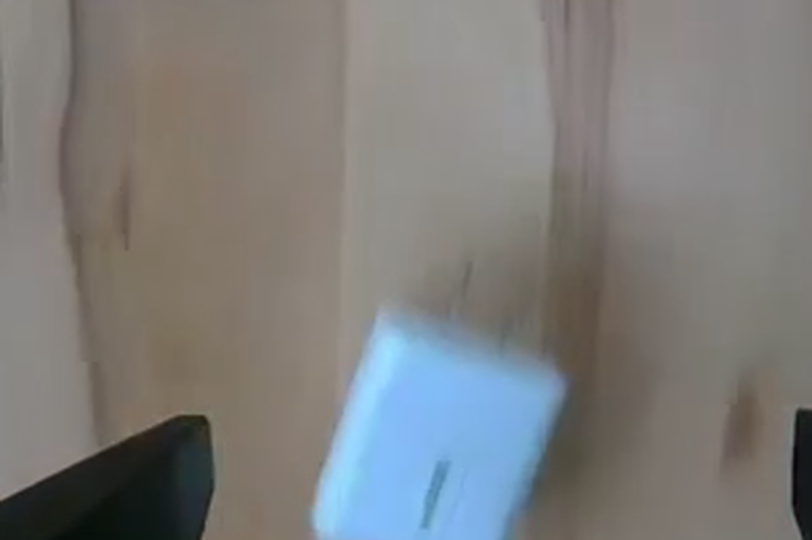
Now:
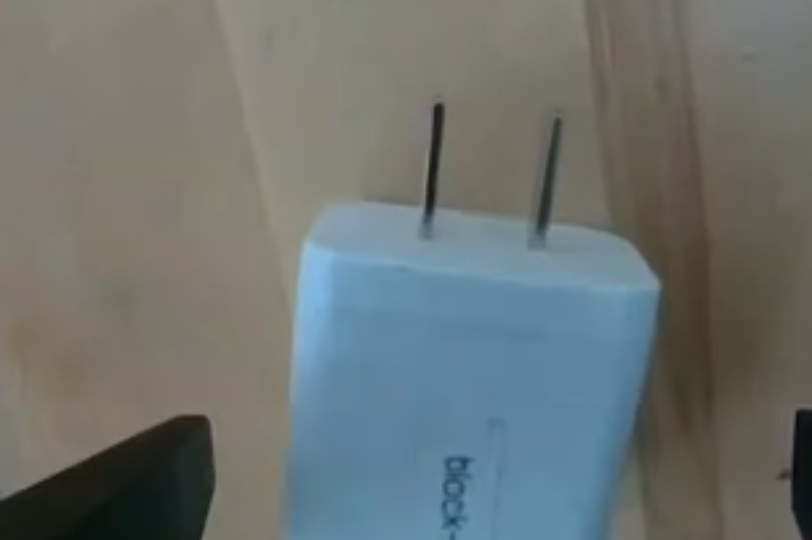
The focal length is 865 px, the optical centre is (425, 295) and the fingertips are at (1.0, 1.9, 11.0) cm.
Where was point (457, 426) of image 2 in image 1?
[441, 449]
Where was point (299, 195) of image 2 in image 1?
[365, 292]
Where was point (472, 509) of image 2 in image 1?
[443, 499]
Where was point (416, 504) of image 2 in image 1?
[412, 486]
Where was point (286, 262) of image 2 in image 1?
[348, 331]
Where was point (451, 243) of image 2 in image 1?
[456, 343]
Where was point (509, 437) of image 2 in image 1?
[467, 464]
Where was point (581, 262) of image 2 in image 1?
[528, 366]
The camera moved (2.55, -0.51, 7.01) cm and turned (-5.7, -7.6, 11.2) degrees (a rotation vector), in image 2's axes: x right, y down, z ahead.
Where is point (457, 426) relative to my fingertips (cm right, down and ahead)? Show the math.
Same point in image 1: (441, 449)
Lens distortion: small
Without the rotation = (441, 449) rotated by (5.7, 7.6, -11.2) degrees = (577, 346)
Disparity in x = 577 - 457 = 120 px
Pixels from centre = 577 - 425 = 152 px
Depth = (focal length * move right - pixels from centre * move ahead) / disparity = (865 * 2.55 - 152 * 7.01) / 120 = (2205.75 - 1065.52) / 120 = 1140.23 / 120 = 9.5 cm
Right of the camera = (x - centre x) * depth / focal length = (457 - 425) * 9.5 / 865 = 0.4 cm
Down from the camera = (y - centre y) * depth / focal length = (426 - 295) * 9.5 / 865 = 1.4 cm
Offset = (right, down, depth) - fingertips = (0.4, 1.4, 9.5) - (1.0, 1.9, 11.0) = (-0.6, -0.5, -1.5) cm
Between the fingers? yes
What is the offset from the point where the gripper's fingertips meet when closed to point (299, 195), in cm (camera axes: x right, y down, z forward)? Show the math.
Same point in image 1: (365, 292)
Lens distortion: small
Without the rotation = (365, 292) rotated by (5.7, 7.6, -11.2) degrees = (471, 207)
Disparity in x = 471 - 299 = 172 px
Pixels from centre = 471 - 425 = 46 px
Depth = (focal length * move right - pixels from centre * move ahead) / disparity = (865 * 2.55 - 46 * 7.01) / 172 = (2205.75 - 322.46) / 172 = 1883.29 / 172 = 10.9 cm
Right of the camera = (x - centre x) * depth / focal length = (299 - 425) * 10.9 / 865 = -1.6 cm
Down from the camera = (y - centre y) * depth / focal length = (195 - 295) * 10.9 / 865 = -1.3 cm
Offset = (right, down, depth) - fingertips = (-1.6, -1.3, 10.9) - (1.0, 1.9, 11.0) = (-2.6, -3.2, -0.1) cm
Between the fingers? no
